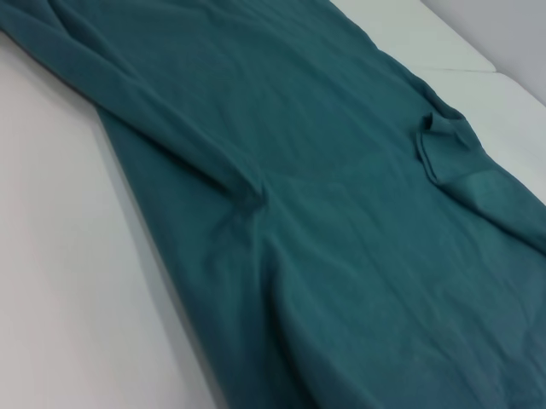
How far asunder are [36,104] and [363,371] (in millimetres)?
239

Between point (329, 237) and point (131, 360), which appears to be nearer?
point (131, 360)

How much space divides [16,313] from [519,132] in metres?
0.643

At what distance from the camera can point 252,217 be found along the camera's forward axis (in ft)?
1.027

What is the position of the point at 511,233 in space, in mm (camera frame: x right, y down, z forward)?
(214, 22, 461)

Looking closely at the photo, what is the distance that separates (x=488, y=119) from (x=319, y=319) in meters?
0.483

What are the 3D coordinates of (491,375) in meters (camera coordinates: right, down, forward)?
(0.136, 0.101, 0.318)

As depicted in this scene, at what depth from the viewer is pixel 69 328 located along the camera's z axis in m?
0.223

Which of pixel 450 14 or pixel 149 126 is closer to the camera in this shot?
pixel 149 126

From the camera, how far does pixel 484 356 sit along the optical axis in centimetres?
32.6

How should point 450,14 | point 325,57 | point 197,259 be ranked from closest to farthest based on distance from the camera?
1. point 197,259
2. point 325,57
3. point 450,14

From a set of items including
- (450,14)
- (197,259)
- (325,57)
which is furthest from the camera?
(450,14)

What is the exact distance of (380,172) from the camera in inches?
17.04

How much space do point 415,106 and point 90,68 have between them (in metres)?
0.351

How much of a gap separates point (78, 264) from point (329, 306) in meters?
0.135

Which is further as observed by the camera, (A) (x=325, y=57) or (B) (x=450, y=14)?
(B) (x=450, y=14)

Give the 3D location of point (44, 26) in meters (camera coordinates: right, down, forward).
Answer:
(-0.151, -0.123, 0.356)

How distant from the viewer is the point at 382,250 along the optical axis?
0.356m

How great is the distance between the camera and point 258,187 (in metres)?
0.328

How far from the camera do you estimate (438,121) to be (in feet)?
1.634

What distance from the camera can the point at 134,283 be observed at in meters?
0.253

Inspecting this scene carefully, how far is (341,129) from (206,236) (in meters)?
0.212

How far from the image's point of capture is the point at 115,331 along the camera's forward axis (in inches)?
9.11
